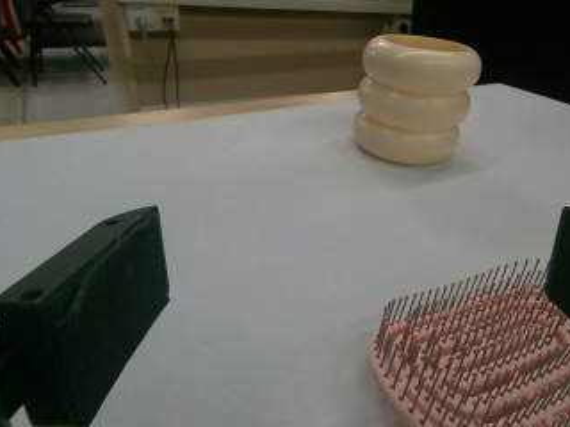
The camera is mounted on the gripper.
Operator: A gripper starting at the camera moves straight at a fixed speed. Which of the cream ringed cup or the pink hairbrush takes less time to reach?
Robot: the pink hairbrush
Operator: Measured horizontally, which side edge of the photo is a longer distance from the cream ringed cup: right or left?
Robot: left
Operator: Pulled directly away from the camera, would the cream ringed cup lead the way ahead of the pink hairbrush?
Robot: yes
